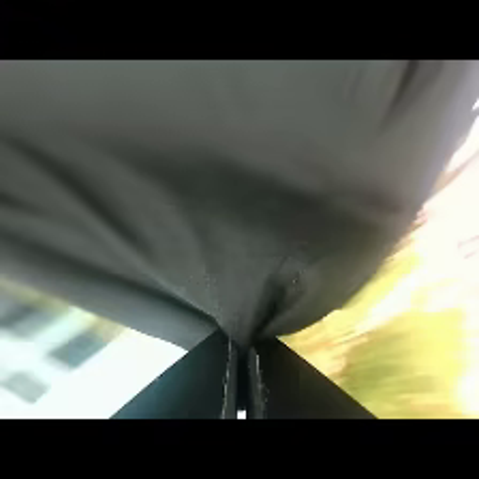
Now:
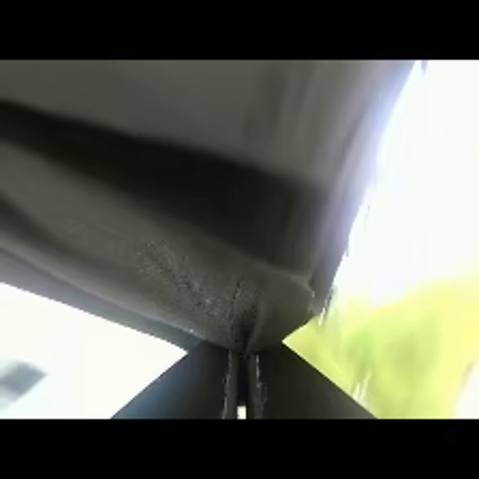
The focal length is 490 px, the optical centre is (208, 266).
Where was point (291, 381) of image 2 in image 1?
on the gripper
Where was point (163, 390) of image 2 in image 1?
on the gripper
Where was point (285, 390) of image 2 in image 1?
on the gripper
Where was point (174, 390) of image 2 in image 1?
on the gripper
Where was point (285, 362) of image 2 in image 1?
on the gripper
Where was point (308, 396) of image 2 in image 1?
on the gripper
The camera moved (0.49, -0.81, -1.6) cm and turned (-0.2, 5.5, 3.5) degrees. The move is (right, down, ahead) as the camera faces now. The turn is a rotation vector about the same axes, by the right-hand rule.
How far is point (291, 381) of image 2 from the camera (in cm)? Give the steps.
Match in image 1: it moves with the camera, so can't triangulate
Estimated depth ~ 11.5 cm
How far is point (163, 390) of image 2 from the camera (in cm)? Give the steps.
Match in image 1: it moves with the camera, so can't triangulate
Estimated depth ~ 11.0 cm
